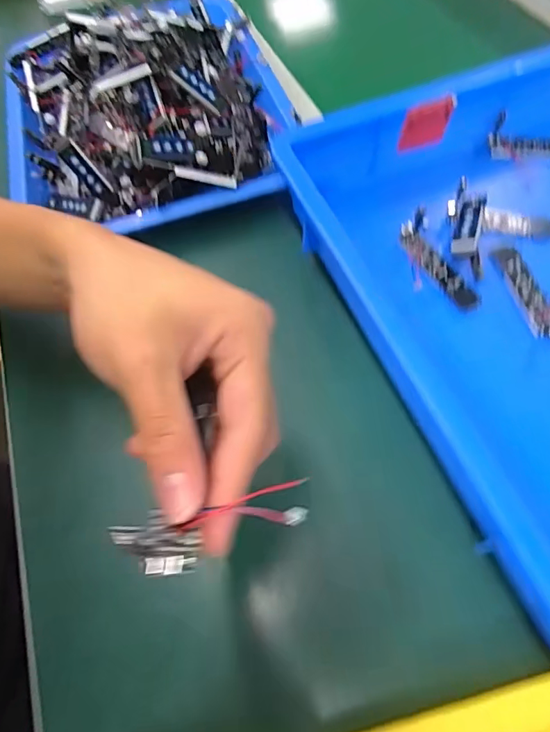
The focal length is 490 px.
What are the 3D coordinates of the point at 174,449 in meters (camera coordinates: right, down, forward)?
(-0.036, 0.028, 0.178)

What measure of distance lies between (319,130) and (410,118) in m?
0.08

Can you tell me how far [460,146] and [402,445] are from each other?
0.882 feet

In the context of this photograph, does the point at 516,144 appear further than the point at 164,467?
Yes

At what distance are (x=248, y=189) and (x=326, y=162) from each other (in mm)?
67

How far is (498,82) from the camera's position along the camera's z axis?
0.38 metres

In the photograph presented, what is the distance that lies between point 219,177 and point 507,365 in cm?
25.0

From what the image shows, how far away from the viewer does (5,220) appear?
0.792 feet

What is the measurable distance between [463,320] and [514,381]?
51 mm

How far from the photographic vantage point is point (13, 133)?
1.523 ft

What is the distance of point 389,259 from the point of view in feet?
1.19

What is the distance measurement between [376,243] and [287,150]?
97mm

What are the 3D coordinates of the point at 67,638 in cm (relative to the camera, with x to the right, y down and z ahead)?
(-12.8, 16.3, 32.5)

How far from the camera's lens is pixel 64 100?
0.41 metres

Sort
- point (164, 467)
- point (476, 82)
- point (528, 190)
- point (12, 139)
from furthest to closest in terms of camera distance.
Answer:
point (12, 139), point (528, 190), point (476, 82), point (164, 467)

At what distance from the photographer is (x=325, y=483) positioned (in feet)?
1.19

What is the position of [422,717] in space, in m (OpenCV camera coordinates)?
(0.064, 0.151, 0.248)

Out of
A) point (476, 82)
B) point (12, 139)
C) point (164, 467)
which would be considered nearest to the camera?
point (164, 467)

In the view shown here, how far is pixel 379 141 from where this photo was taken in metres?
0.38

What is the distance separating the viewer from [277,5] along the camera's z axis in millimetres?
2020

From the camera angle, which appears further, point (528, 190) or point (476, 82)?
point (528, 190)

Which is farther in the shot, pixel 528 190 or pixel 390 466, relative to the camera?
pixel 528 190

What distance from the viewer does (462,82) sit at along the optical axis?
0.38 meters
